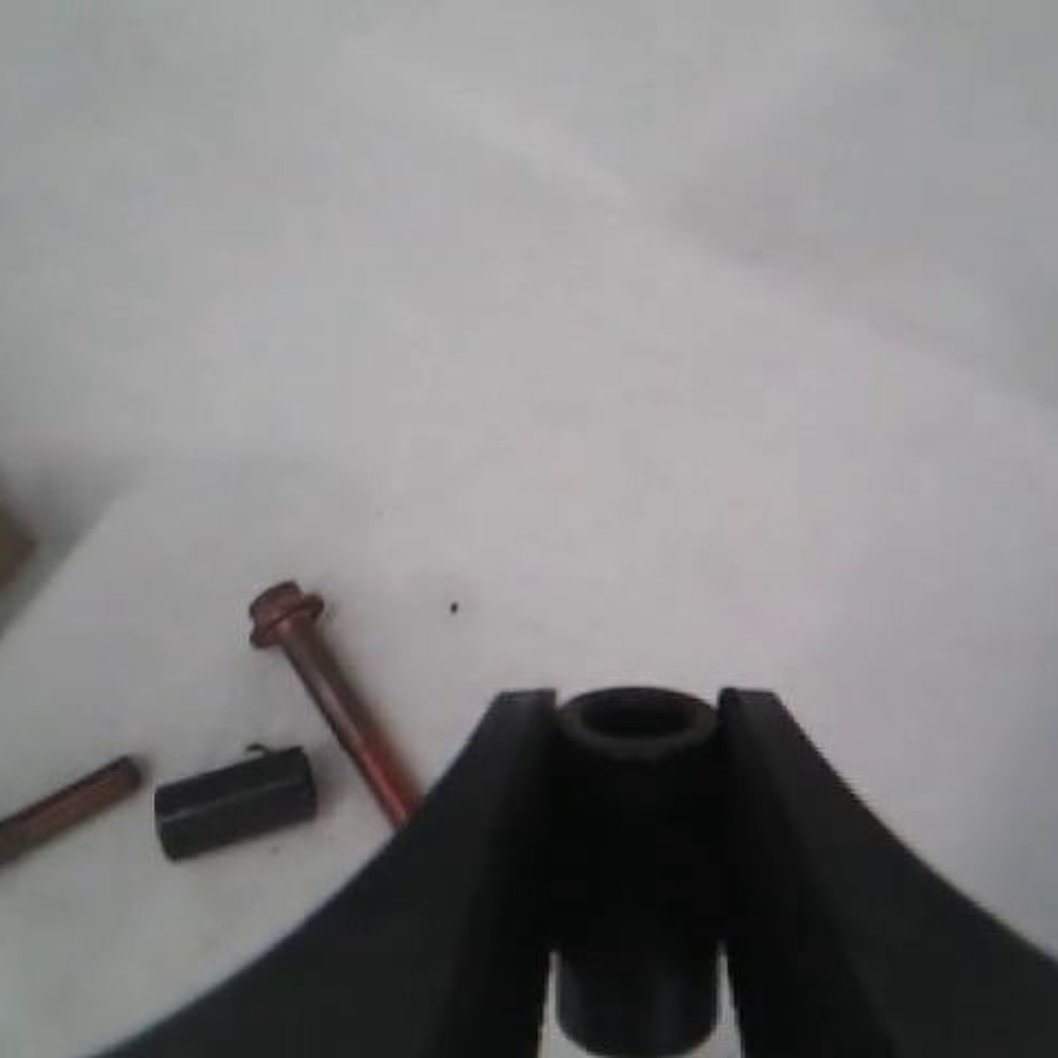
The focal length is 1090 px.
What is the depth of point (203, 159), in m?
0.35
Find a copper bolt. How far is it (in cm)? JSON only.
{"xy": [329, 688], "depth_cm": 26.9}
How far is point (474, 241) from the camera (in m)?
0.35
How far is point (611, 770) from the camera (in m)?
0.10
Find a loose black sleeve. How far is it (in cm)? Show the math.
Location: (239, 799)
Edge pixels: (223, 767), (246, 839)
Apparent span = sqrt((246 - 223)**2 + (839 - 767)**2) = 76 px
Actual span ~ 1.7 cm
Distance = focal length * actual span / apparent span = 1090 * 1.7 / 76 = 24.4 cm
